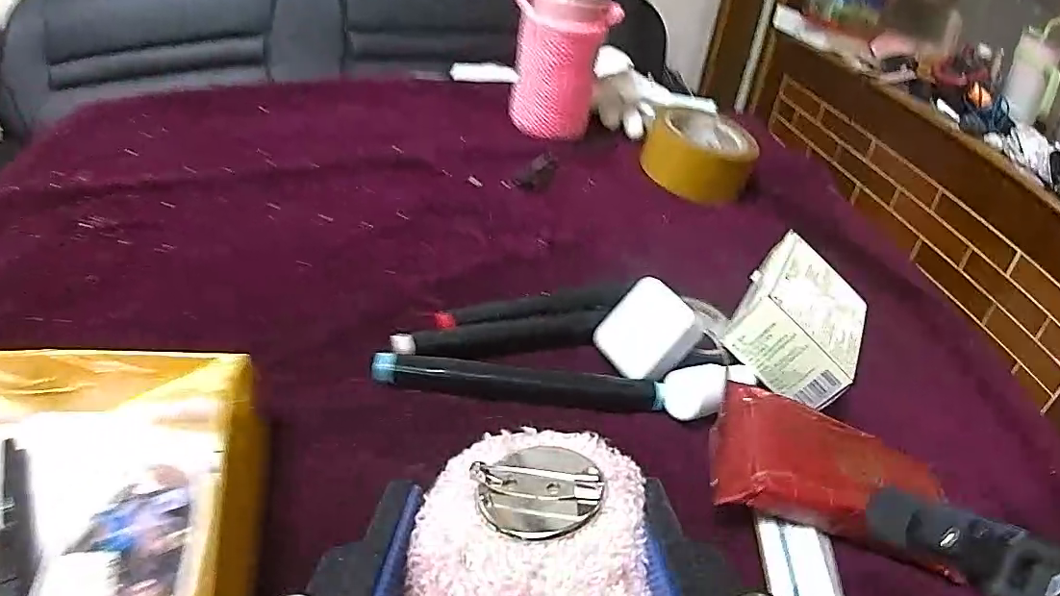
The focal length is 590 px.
Q: Rejecting the object shown higher in the frame, which of the pink knitted bottle seen at (562,35) or the white charger cube seen at (652,330) would be chosen?
A: the white charger cube
Q: Rotating the picture 90 degrees counterclockwise, which would sit farther left, the pink knitted bottle seen at (562,35) or the white charger cube seen at (652,330)?
A: the pink knitted bottle
Q: Dragging both straight at the camera, does the pink knitted bottle seen at (562,35) reach it before the white charger cube seen at (652,330)?
A: no
